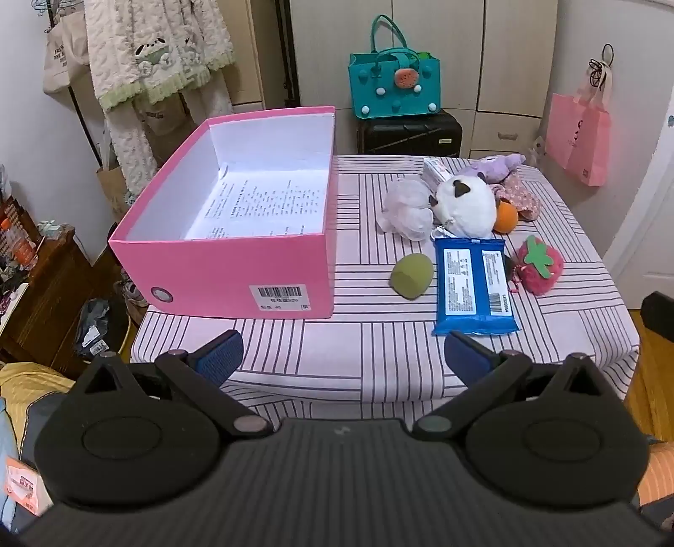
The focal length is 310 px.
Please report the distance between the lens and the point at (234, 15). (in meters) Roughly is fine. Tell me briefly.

Maybe 0.88 meters.

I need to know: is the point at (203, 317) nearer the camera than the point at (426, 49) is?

yes

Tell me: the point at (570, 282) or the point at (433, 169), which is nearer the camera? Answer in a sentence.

I'd say the point at (570, 282).

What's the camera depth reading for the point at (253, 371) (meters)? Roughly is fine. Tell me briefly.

Around 0.26 meters.

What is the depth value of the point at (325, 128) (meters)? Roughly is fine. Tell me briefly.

Somewhere near 0.44 meters.

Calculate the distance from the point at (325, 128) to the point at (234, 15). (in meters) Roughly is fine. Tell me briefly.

Estimated: 0.94 meters.

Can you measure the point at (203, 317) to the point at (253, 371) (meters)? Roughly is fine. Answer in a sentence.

The distance is about 0.09 meters.

